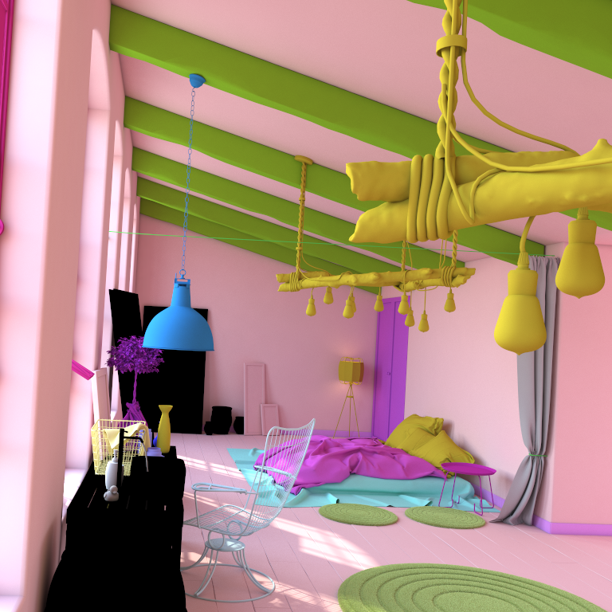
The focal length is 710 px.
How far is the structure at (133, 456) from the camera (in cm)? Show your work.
Endpoints: (122, 428), (118, 491)
Actual span ≈ 39.4 cm
Span in pixels = √((122 − 118)² + (491 − 428)²) = 63 px
Depth = focal length × actual span ÷ span in pixels = 710 × 39.4 ÷ 63 = 444.0 cm
